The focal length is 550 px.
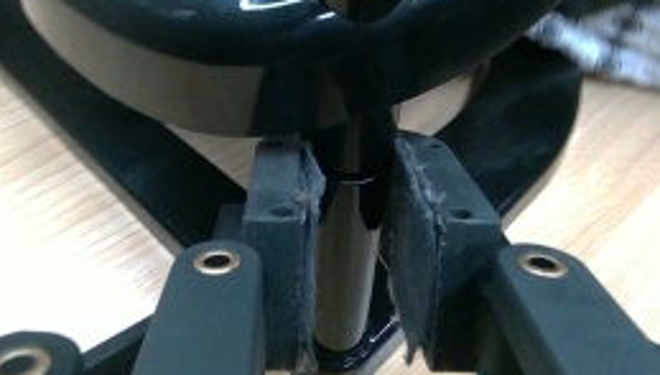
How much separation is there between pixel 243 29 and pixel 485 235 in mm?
44

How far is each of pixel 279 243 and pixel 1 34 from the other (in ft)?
0.735

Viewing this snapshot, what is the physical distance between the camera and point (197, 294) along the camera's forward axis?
65 mm

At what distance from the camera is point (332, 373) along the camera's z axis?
139 millimetres

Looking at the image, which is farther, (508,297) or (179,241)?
(179,241)

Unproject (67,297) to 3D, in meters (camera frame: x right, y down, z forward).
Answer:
(-0.079, 0.033, 0.163)

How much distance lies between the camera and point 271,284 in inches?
3.07

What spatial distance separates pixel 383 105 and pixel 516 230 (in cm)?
12.2

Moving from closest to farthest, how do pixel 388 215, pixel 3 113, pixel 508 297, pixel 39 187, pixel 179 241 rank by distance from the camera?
pixel 508 297
pixel 388 215
pixel 179 241
pixel 39 187
pixel 3 113

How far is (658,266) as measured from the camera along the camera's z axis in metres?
0.184

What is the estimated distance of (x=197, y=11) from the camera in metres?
0.079

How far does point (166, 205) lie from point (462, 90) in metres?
0.130

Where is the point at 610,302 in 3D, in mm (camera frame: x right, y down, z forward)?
(32, 13, 66)

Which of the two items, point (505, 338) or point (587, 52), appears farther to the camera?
point (587, 52)

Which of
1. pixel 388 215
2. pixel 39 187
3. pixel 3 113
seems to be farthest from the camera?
pixel 3 113

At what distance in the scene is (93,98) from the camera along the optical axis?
210mm

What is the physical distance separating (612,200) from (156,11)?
178 millimetres

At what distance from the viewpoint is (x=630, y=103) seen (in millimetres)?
240

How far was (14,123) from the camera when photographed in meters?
0.213

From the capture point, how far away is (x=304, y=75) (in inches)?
3.14

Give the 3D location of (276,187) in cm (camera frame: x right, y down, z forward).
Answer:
(-0.8, 0.0, 8.4)

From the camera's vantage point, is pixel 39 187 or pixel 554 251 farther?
pixel 39 187
